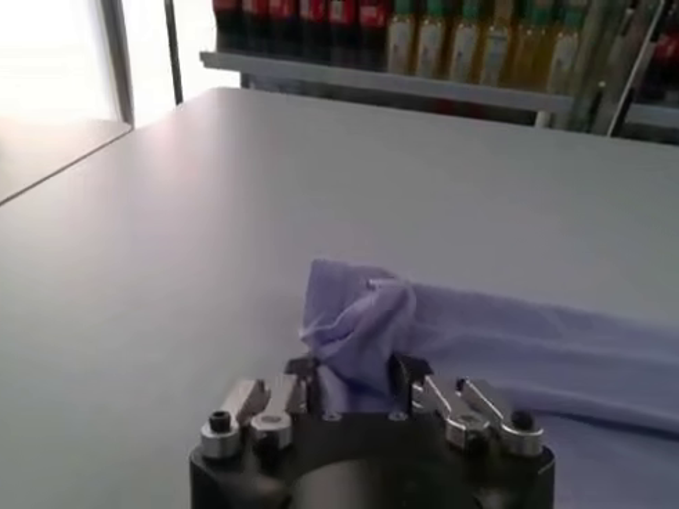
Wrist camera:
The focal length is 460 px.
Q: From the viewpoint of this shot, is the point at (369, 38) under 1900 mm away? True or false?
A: true
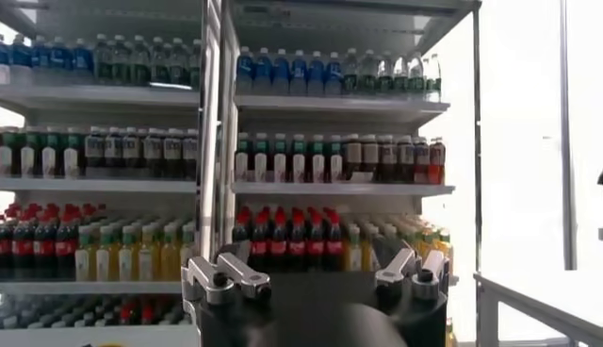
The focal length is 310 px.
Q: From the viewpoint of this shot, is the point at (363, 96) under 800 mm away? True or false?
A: false
